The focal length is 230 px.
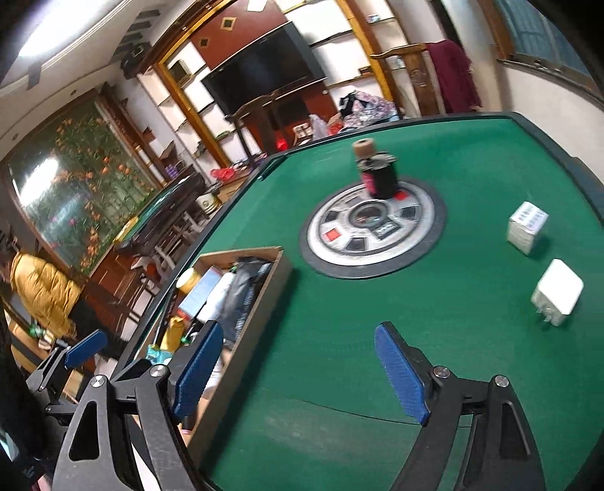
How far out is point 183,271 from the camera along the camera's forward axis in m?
0.488

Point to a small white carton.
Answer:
[527,227]

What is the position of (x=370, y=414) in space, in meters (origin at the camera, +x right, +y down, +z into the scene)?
(0.059, 0.127, 0.154)

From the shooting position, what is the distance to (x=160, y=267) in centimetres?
217.9

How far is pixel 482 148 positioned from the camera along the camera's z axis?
11.86 inches

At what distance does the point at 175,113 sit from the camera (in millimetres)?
2271

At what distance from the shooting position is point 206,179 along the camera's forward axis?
2.965 meters

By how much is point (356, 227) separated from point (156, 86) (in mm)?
3351

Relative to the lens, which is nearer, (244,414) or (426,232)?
(244,414)

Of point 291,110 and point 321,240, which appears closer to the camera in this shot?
point 321,240

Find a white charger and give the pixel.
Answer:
(556, 297)

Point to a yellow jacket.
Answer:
(41, 291)

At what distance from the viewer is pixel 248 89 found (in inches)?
72.32

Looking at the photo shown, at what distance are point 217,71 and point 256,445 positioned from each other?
2.756 metres

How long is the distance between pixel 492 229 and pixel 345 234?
0.661ft

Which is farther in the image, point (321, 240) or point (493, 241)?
point (321, 240)

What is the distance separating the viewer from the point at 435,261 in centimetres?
22.3

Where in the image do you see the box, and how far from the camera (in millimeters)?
(264, 298), 265 millimeters

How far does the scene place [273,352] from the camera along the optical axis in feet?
0.796

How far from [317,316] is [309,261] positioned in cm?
9.0

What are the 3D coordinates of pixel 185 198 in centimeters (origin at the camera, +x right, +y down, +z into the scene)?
(-94.3, -51.8, 172.3)
